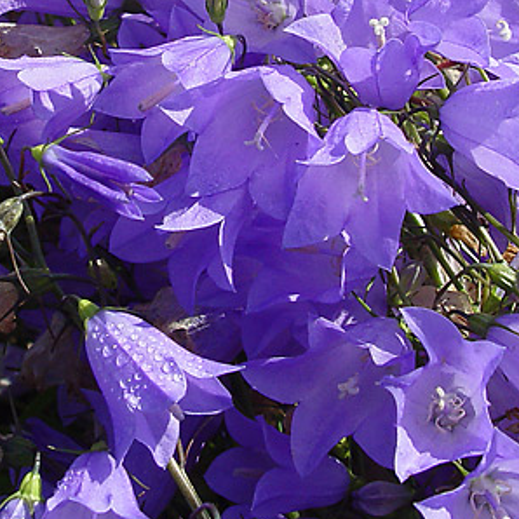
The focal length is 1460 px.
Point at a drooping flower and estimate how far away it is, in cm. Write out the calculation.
Position in the image: (150, 382)
Edge pixels: (89, 317), (181, 418)
Apparent size = √((181 - 89)² + (418 - 317)²) = 137 px
True size ≈ 1.8 cm
Depth = focal length × true size / apparent size = 1460 × 1.8 / 137 = 19.2 cm
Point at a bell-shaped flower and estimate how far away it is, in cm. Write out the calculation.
Position in the image: (443, 397)
Edge pixels: (432, 465), (451, 324)
Apparent size = √((451 - 432)² + (465 - 324)²) = 142 px
True size ≈ 1.9 cm
Depth = focal length × true size / apparent size = 1460 × 1.9 / 142 = 19.5 cm
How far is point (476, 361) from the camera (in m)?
0.19
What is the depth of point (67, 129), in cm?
21.1
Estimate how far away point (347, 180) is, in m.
0.19
